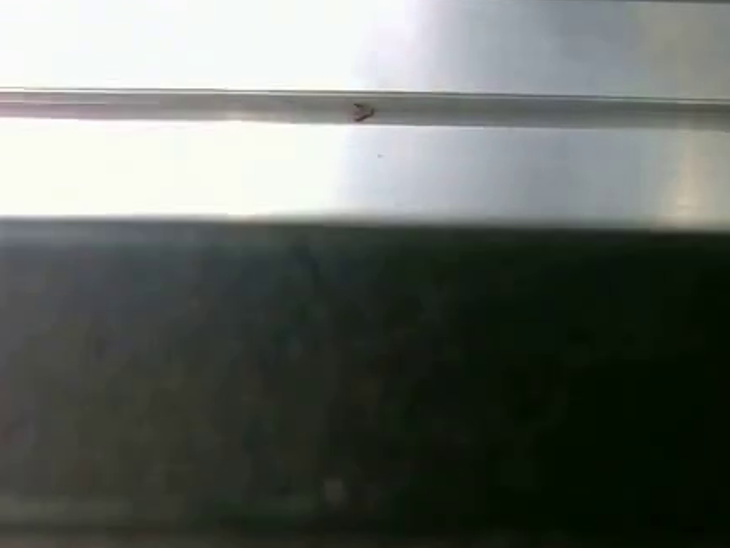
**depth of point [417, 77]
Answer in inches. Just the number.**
8.1

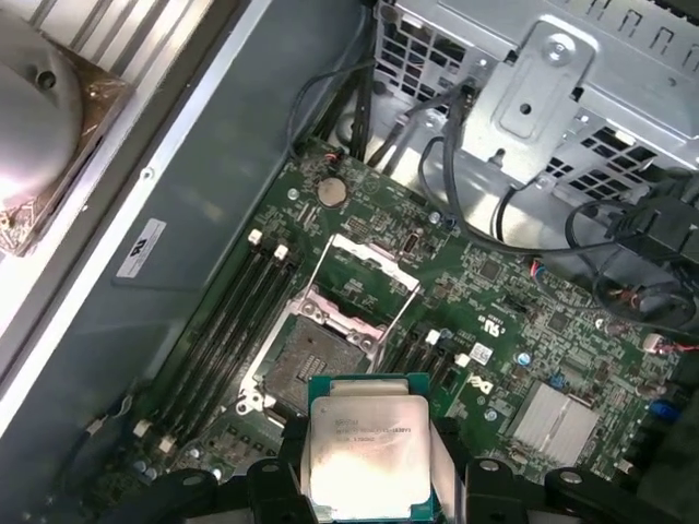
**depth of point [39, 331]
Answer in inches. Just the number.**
6.1

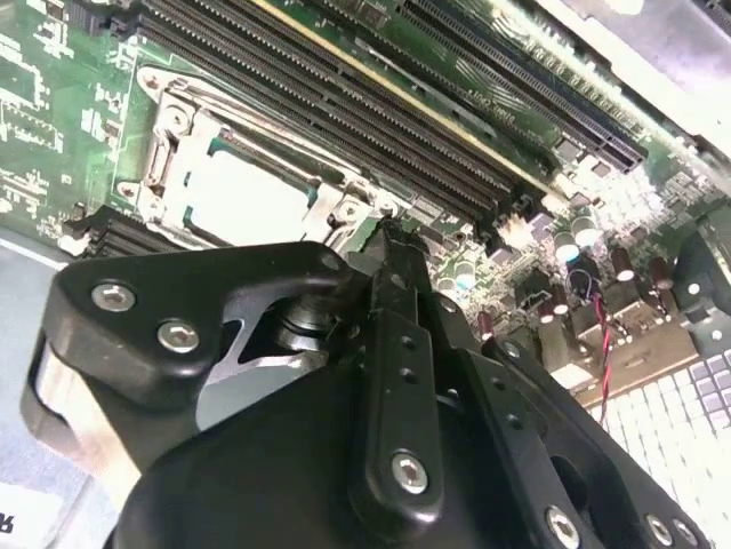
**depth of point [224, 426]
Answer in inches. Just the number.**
2.6

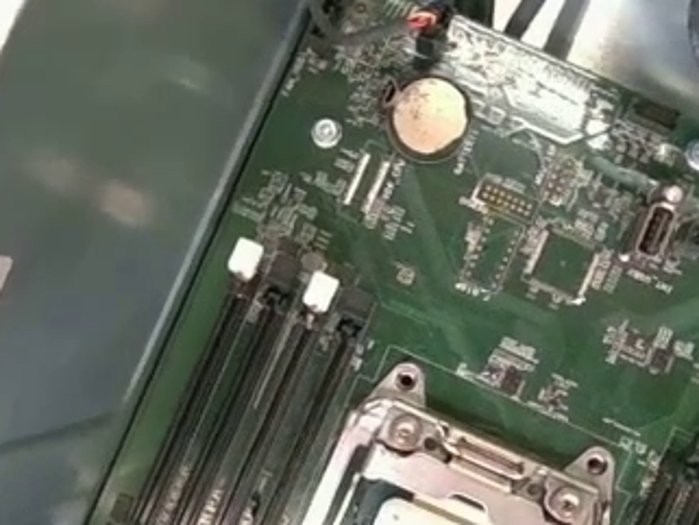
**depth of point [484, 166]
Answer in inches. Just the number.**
9.2

